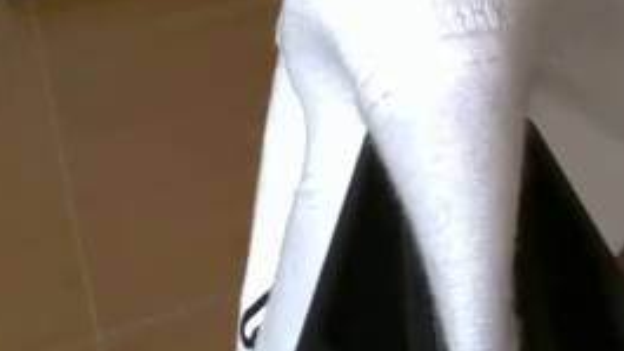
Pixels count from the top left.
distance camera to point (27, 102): 157.0 cm.
